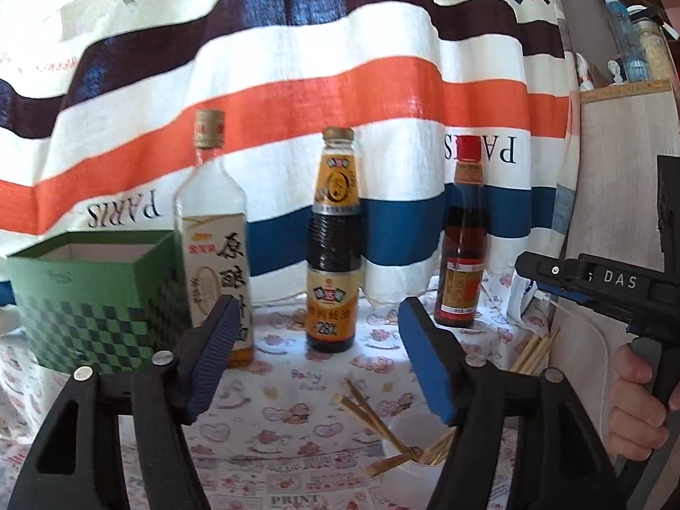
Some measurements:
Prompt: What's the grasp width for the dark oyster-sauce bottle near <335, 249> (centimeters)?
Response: Around 5.6 centimeters, I'd say.

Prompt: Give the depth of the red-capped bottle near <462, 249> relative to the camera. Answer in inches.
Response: Estimated at 13.5 inches.

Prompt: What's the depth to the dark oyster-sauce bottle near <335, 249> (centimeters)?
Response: That's 29.7 centimeters.

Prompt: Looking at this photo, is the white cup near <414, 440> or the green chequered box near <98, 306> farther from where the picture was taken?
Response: The white cup, it's more distant.

